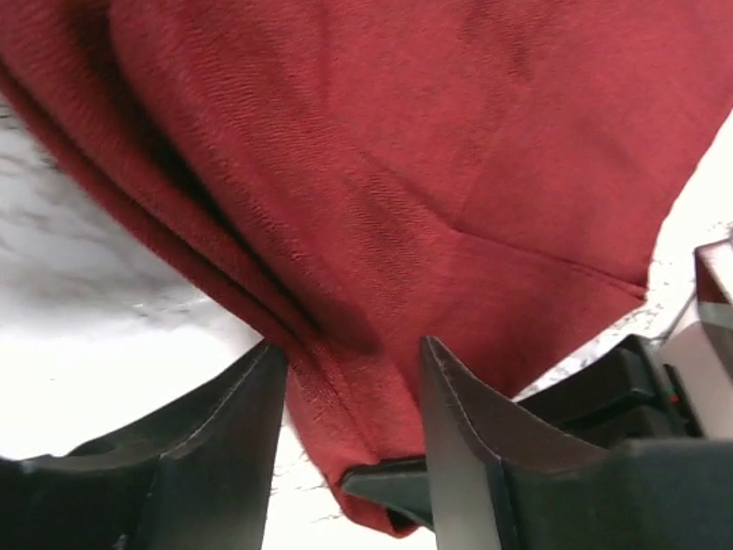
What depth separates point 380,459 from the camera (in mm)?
213

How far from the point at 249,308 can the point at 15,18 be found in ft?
0.282

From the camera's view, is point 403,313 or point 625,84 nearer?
point 403,313

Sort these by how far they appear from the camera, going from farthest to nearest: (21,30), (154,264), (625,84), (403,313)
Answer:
(625,84) → (403,313) → (154,264) → (21,30)

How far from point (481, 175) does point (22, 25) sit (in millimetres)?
149

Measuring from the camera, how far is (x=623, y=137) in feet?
0.808

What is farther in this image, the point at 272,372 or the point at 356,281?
the point at 356,281

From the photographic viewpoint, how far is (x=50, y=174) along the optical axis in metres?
0.124

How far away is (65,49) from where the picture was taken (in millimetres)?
104

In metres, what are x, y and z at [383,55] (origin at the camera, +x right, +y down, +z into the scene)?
(0.005, -0.064, 0.156)

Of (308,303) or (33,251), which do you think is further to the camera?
(308,303)

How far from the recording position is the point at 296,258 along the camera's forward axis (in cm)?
15.2

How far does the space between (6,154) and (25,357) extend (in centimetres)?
5.4

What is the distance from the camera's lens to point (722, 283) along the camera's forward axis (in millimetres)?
163

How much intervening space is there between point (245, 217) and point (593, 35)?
0.154 meters

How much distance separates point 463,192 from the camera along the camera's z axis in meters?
0.200

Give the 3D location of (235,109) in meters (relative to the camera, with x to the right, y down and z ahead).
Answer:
(-0.032, -0.041, 0.132)

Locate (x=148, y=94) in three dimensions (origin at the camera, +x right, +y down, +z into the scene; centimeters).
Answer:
(-4.7, -3.9, 11.6)

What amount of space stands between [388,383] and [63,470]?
15.3cm

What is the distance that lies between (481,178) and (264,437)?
5.26 inches

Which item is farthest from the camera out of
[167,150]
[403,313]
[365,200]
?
[403,313]

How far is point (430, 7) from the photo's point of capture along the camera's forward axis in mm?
157

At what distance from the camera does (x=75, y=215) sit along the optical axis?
131mm
